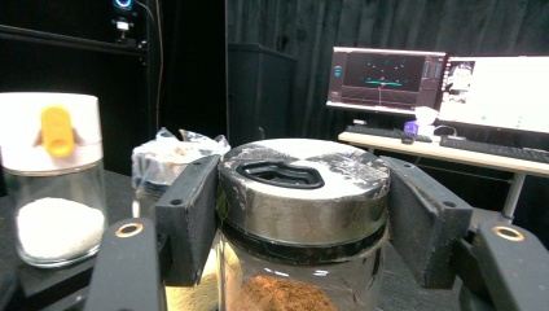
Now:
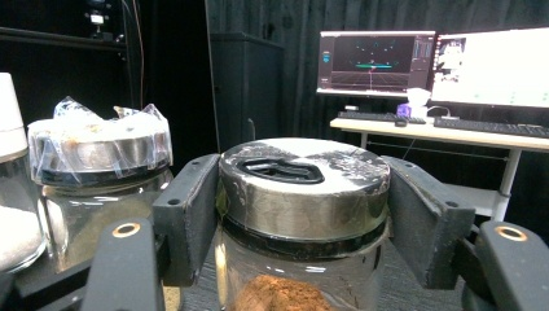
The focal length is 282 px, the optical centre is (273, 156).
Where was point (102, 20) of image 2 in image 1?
[128, 26]
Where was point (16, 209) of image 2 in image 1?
[87, 206]
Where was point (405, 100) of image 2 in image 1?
[413, 118]
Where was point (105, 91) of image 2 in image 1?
[123, 92]
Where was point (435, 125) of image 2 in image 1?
[441, 144]
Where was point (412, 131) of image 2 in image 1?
[418, 148]
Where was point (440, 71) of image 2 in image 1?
[449, 92]
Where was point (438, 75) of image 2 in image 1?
[446, 96]
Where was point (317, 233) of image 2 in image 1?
moved
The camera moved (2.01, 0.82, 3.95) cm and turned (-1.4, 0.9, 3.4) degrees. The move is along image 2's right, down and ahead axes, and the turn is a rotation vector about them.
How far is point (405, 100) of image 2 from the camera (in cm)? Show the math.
Same point in image 1: (413, 118)
Lens distortion: small
With the camera's turn undone = (413, 118) rotated by (1.4, -0.9, -3.4) degrees = (405, 103)
Shift in y = 103 - 100 = 3 px, too small to triangulate
Estimated depth: about 159.6 cm
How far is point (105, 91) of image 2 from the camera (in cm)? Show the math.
Same point in image 1: (123, 92)
Lens distortion: small
With the camera's turn undone = (123, 92) rotated by (1.4, -0.9, -3.4) degrees = (113, 93)
Shift in x = 113 - 105 = 8 px, too small to triangulate
Estimated depth: about 128.7 cm
